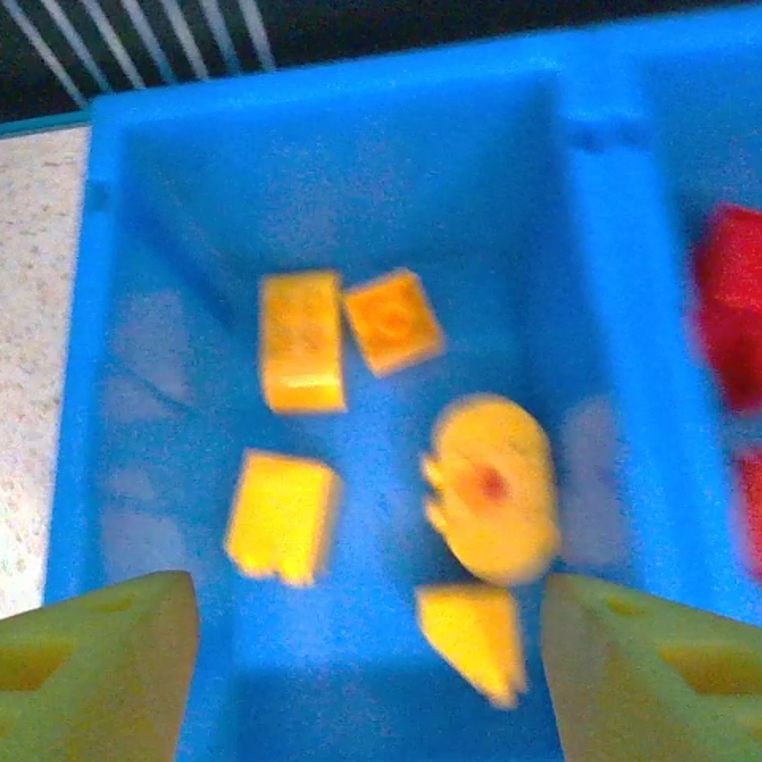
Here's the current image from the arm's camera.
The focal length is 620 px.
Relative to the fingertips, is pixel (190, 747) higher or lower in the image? lower
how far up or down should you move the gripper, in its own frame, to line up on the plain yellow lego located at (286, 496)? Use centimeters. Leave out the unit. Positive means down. +6.9
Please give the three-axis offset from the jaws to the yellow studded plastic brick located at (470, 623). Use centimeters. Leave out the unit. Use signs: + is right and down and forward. +3.5, +9.4, +8.1
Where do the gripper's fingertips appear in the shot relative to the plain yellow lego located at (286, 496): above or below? below
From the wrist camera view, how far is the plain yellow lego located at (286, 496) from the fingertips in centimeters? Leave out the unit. 13.8
